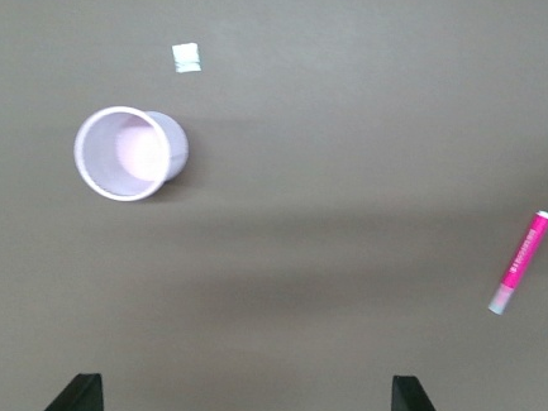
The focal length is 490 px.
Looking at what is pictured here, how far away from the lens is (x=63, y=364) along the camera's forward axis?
0.62 meters

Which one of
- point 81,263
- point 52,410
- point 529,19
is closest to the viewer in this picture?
point 52,410

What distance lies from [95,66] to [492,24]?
17.38 inches

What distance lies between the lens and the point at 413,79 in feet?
1.77

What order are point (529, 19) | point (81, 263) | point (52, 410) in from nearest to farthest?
point (52, 410) < point (529, 19) < point (81, 263)

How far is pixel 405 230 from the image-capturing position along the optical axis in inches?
22.53

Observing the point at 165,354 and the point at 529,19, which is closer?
the point at 529,19

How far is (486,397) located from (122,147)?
53.7 cm

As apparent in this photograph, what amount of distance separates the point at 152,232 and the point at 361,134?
0.27 meters

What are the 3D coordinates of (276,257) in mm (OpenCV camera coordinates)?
(3, 61, 583)

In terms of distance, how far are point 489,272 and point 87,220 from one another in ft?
1.57

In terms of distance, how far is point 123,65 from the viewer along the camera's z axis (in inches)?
21.58

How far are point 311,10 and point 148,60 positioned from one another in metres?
0.19

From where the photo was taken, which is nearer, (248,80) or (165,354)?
(248,80)

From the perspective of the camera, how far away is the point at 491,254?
22.62 inches

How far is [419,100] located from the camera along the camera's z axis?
1.787 feet

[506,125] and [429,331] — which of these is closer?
[506,125]

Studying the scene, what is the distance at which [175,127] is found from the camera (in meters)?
0.53

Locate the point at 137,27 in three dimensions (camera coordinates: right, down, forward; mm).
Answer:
(-151, -197, 540)

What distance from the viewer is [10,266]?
0.59 meters

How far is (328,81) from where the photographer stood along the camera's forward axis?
544 mm

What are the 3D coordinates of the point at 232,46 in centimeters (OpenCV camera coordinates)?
(-4.6, -17.6, 54.1)

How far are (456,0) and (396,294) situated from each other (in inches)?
13.30
